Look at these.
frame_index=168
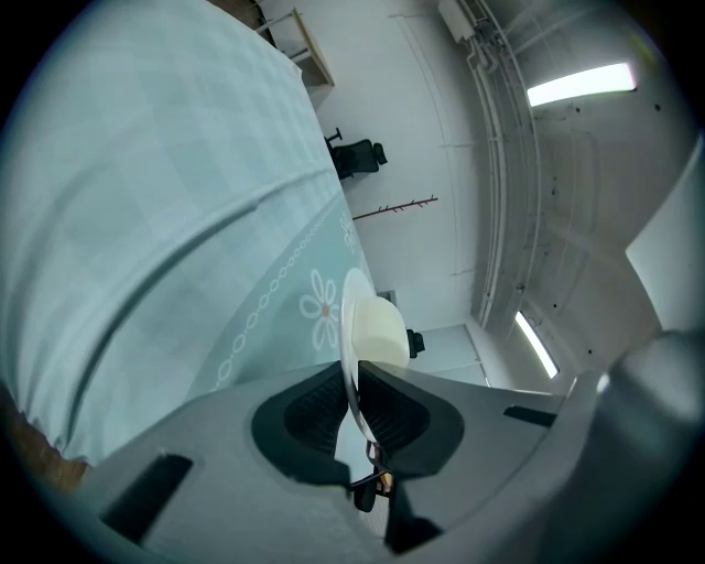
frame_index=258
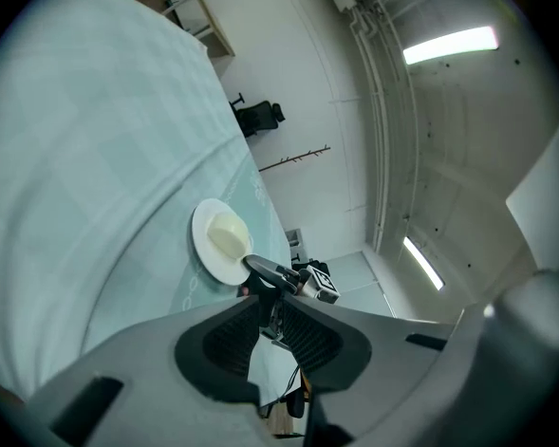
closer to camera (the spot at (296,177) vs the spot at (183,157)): the spot at (183,157)
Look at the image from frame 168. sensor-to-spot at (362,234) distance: 2.80 m
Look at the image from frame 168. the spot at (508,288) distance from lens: 2.52 m
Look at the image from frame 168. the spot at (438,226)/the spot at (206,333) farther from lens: the spot at (438,226)
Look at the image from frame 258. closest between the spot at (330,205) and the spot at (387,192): the spot at (387,192)
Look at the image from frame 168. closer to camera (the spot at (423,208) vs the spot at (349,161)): the spot at (349,161)
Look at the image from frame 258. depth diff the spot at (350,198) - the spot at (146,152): 2.95 m
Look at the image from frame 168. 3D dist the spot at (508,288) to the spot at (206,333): 3.93 m
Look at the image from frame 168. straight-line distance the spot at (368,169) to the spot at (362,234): 1.05 m
